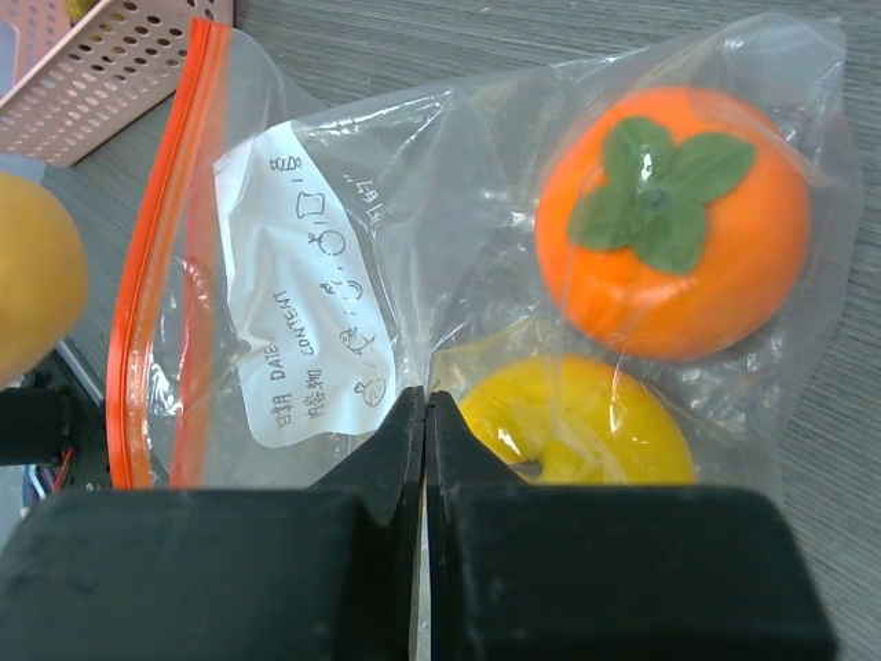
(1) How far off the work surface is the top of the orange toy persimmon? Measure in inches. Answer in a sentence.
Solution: Measured up from the work surface, the highest point of the orange toy persimmon is at 2.3 inches.
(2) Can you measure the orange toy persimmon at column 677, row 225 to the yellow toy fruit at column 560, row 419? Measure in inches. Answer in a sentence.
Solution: In the real scene, the orange toy persimmon at column 677, row 225 and the yellow toy fruit at column 560, row 419 are separated by 2.6 inches, point to point.
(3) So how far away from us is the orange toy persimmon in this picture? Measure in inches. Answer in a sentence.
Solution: Relative to the camera, the orange toy persimmon sits at a depth of 6.0 inches.
